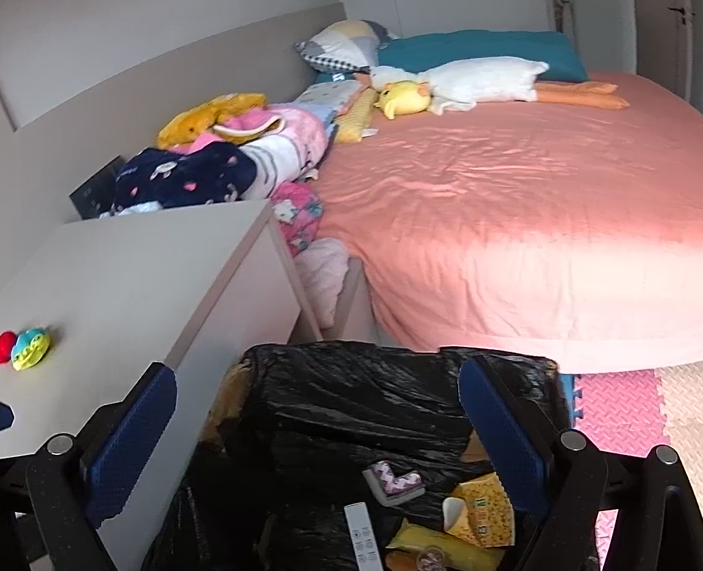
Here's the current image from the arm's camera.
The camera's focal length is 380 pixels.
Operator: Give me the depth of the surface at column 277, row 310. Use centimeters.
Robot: roughly 46.8 cm
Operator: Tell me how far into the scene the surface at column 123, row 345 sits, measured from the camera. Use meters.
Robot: roughly 0.296 m
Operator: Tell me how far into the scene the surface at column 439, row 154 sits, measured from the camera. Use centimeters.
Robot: roughly 105.5 cm
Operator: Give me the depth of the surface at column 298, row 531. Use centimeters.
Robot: roughly 40.6 cm
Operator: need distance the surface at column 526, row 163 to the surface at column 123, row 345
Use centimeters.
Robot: roughly 102.0 cm
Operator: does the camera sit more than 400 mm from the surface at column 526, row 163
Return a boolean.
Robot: true
